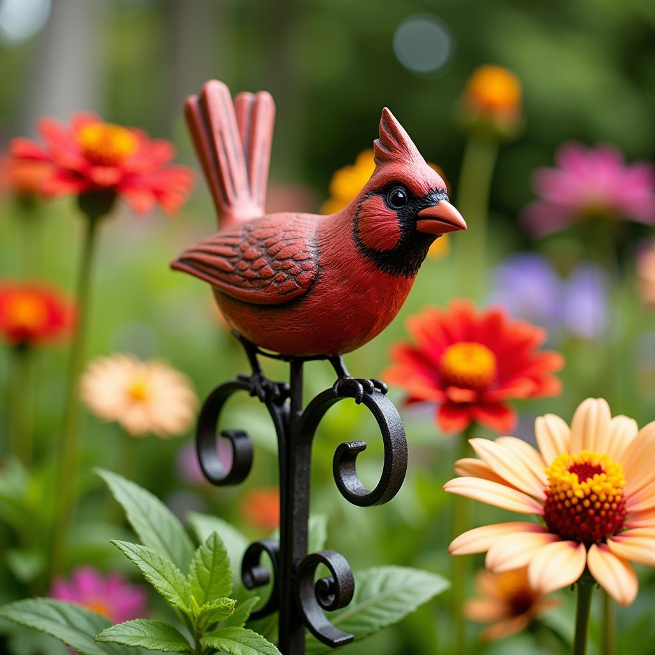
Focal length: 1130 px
[request] farther from camera: the red flower with yellow center at 107,162 or the cardinal figurine at 310,250? Return JSON.
[reply] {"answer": "red flower with yellow center"}
[request] What would the red flower with yellow center at 107,162 measure tip to tip, in millimeters? A rough figure will do. Return JSON.
[reply] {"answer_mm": 108}
[request] Hey, how wide's the green stalk at 71,393, in millimeters? A rough figure will do. Return JSON.
[reply] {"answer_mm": 5}
[request] Verify: width of the cardinal figurine at 310,250 > 210 mm? Return JSON.
[reply] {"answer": false}
